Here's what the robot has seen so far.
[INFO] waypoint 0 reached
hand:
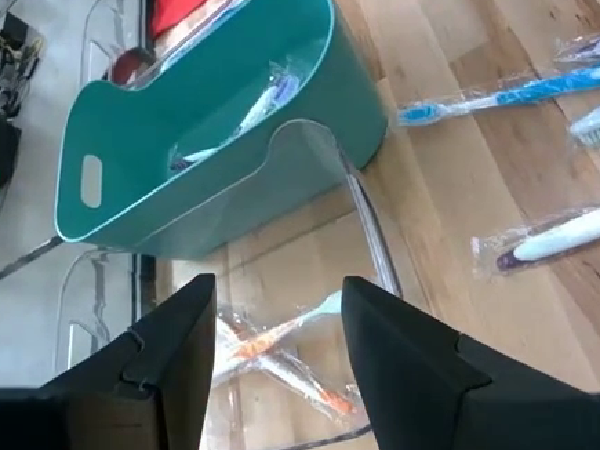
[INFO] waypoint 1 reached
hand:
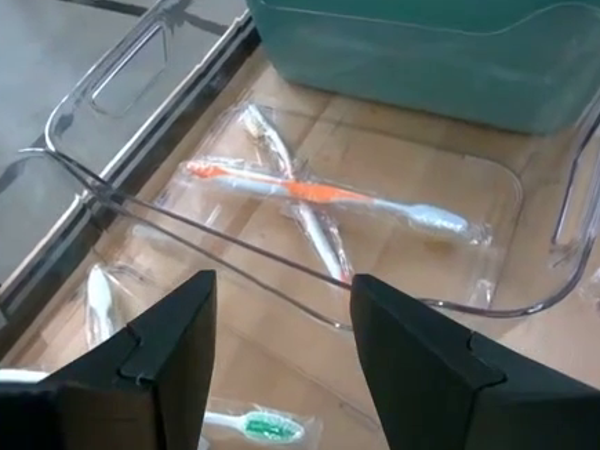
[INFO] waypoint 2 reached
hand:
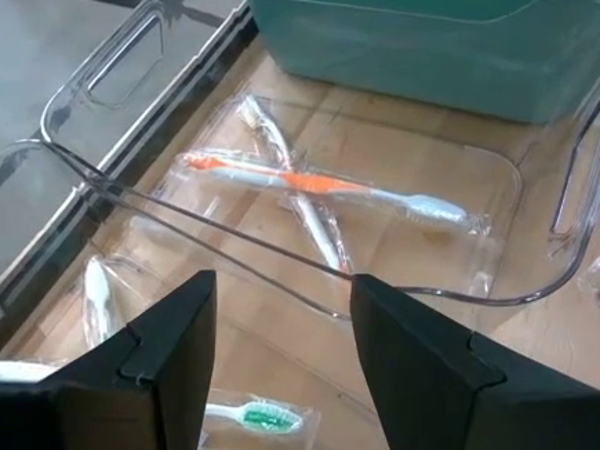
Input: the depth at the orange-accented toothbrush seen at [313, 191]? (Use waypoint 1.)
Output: 11.5 inches or so.
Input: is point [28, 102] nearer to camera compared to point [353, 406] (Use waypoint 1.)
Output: no
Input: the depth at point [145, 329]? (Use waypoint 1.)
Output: Roughly 2.8 inches.
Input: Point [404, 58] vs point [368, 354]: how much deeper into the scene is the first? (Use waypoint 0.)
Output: Point [404, 58] is farther by 10.9 inches.
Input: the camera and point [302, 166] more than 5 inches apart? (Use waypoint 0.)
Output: yes
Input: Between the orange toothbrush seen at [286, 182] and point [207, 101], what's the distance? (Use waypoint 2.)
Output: Best guess: 4.8 inches.
